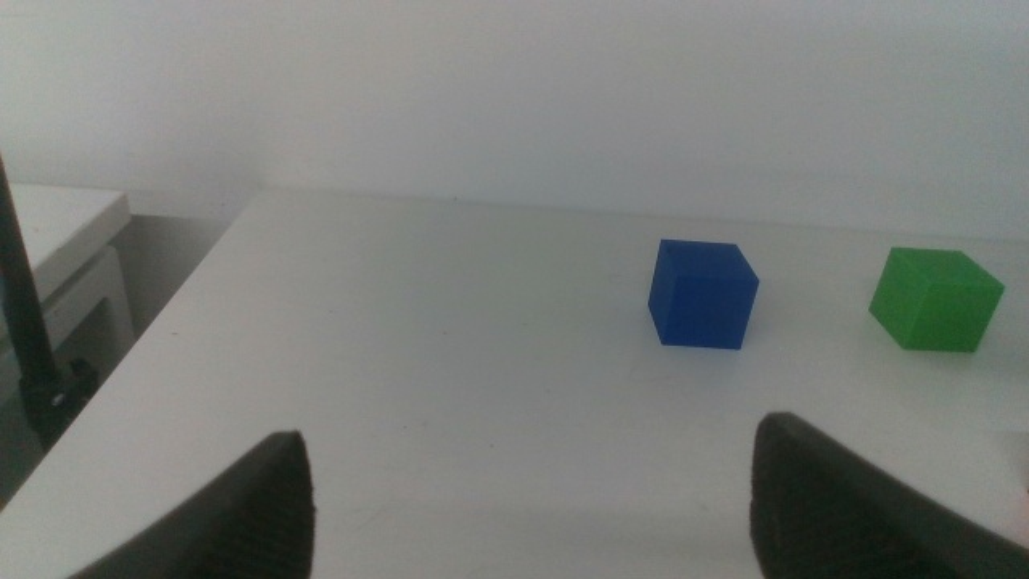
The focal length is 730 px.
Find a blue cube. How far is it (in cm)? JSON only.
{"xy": [705, 280], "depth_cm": 43.8}
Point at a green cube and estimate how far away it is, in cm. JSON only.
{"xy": [938, 291], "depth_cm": 45.4}
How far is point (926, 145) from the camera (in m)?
0.62
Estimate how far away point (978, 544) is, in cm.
7.7
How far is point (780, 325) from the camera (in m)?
0.50
